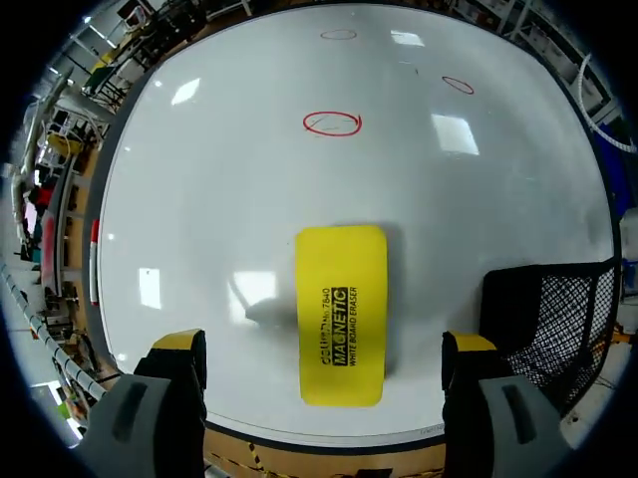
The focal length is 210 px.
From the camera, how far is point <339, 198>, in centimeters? around 14 centimeters
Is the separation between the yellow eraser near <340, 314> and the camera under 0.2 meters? yes
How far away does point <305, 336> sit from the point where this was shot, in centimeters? around 11 centimeters
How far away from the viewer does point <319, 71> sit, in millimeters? around 154 millimeters
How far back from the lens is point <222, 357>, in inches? around 5 inches
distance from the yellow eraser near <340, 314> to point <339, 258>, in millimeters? around 30 millimeters
